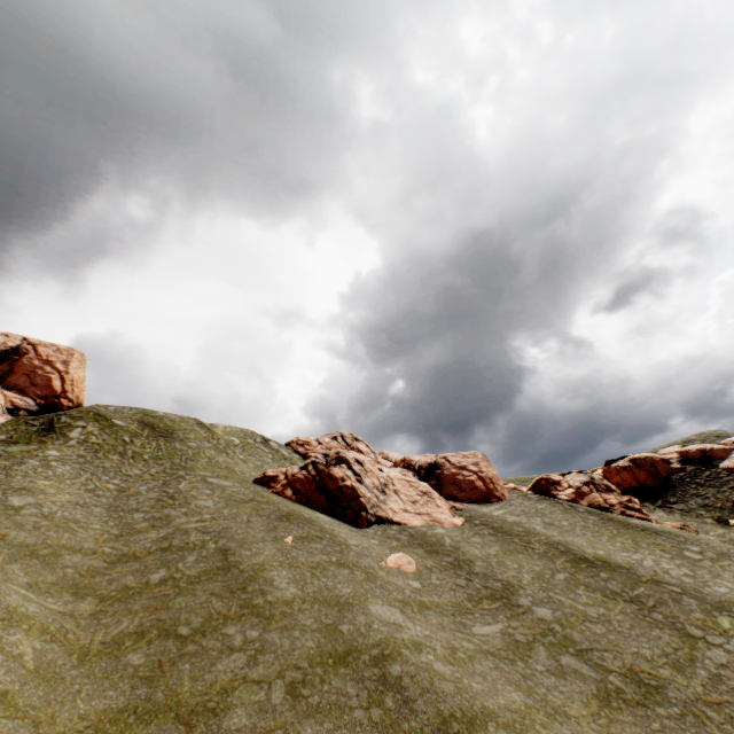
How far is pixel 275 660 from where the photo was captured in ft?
42.2

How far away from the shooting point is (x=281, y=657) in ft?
42.6

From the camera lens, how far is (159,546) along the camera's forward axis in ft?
65.4

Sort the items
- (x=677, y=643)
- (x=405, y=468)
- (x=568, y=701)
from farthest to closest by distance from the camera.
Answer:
1. (x=405, y=468)
2. (x=677, y=643)
3. (x=568, y=701)

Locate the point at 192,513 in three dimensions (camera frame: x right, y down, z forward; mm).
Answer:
(-11773, 9843, 24703)

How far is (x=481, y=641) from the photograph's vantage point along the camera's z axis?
16422 mm

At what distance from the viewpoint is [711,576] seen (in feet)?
73.0

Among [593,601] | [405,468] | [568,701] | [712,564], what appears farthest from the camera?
[405,468]

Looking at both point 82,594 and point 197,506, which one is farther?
point 197,506

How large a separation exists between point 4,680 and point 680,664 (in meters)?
24.1

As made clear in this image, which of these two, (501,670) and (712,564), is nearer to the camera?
(501,670)

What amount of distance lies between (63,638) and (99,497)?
15039 mm

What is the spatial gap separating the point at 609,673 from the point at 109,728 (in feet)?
58.3

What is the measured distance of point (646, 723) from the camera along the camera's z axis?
1283 centimetres

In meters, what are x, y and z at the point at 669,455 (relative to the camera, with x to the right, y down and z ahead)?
(41.07, 12.08, 49.88)

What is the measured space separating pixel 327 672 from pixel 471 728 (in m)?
4.79

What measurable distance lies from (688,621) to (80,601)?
2761 centimetres

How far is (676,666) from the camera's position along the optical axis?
15.3 m

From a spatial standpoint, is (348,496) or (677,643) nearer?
(677,643)

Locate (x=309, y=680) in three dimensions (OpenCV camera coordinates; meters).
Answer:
(-1.93, 10.44, 12.22)

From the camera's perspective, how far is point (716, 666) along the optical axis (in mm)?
15273

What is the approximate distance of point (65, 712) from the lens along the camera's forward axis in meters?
10.2

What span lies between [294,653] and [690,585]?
2254 centimetres
